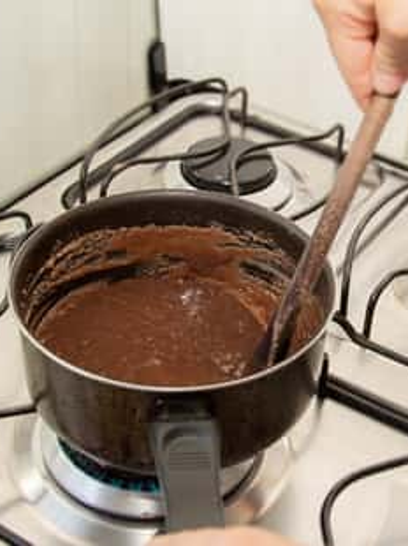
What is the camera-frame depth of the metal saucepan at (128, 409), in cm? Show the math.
Opposite edges: (19, 331), (326, 331)
Physical span across the view ≈ 14.7 cm
Span in the image = 326 − 19 = 307 px
Focal length ≈ 970 px
Depth = focal length × physical span / span in the image = 970 × 14.7 / 307 = 46.4 cm
